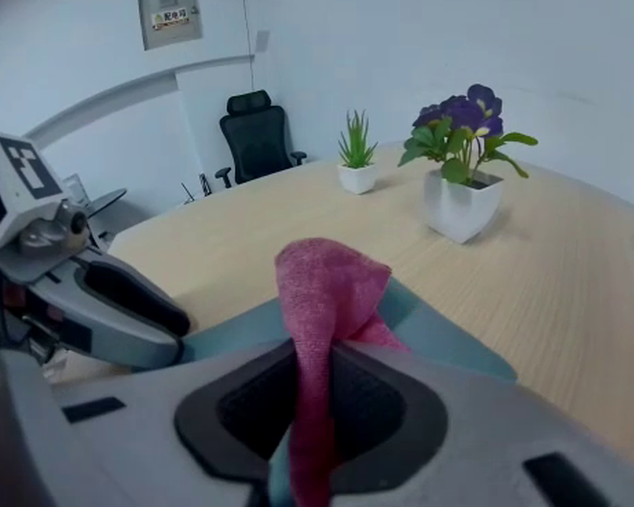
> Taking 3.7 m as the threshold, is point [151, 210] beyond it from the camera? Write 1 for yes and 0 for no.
0
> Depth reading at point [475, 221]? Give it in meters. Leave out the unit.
0.18
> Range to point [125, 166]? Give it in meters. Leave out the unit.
1.29
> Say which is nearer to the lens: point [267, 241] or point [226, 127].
point [267, 241]
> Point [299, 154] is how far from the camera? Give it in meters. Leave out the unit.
1.39
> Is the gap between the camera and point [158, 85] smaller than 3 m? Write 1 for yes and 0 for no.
1
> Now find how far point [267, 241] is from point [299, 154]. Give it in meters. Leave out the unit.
1.34
